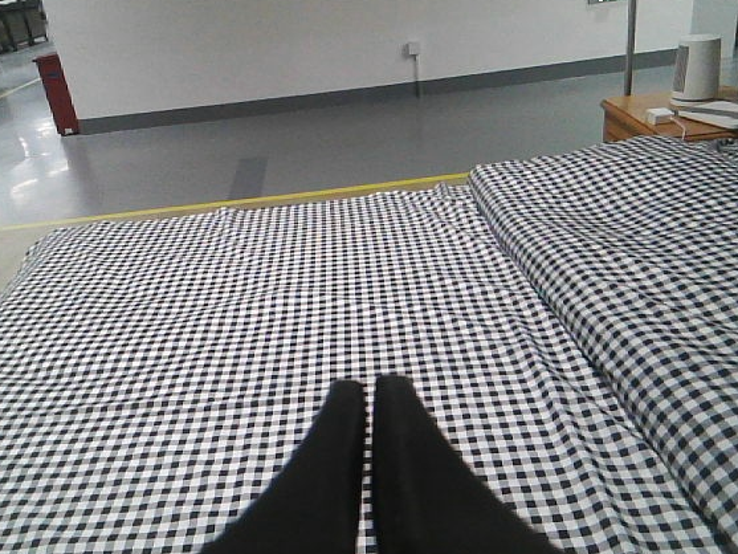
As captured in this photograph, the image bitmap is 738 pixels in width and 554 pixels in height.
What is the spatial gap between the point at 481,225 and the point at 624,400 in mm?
589

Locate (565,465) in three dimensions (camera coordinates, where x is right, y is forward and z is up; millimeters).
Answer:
(209, 709, -201)

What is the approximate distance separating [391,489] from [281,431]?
2.472ft

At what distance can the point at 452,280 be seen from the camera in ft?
3.644

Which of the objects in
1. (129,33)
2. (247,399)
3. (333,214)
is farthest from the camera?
(129,33)

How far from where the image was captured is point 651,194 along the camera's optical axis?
3.826 ft

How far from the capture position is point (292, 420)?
0.831 meters

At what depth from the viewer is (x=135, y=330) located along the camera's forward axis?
42.52 inches

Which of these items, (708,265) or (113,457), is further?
(708,265)

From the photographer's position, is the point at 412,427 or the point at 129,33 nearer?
the point at 412,427

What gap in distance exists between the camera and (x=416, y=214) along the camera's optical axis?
4.565 ft

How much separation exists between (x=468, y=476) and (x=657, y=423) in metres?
0.693

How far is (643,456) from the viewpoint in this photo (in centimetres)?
70.8

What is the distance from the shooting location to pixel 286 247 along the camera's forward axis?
1.317 meters

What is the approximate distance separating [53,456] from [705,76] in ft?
6.182

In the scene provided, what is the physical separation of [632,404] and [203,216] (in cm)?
107.2

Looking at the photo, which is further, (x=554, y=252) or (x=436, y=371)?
(x=554, y=252)

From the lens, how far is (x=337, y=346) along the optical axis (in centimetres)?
97.2

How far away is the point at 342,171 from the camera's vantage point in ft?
11.000

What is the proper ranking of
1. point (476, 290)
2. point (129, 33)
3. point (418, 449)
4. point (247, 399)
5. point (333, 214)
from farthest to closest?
1. point (129, 33)
2. point (333, 214)
3. point (476, 290)
4. point (247, 399)
5. point (418, 449)

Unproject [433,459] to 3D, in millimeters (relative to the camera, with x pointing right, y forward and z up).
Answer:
(9, 89, -24)

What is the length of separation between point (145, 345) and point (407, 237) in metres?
0.530

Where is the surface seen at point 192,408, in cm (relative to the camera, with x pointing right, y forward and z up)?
(-23.3, 87.5, -17.4)
